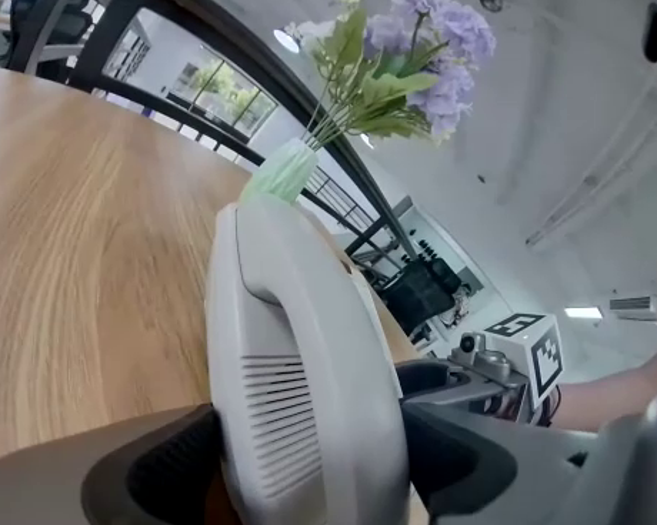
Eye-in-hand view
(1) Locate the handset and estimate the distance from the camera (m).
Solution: 359,422, 0.051 m
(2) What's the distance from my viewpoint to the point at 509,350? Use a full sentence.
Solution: From the lens, the point at 509,350 is about 0.166 m away.
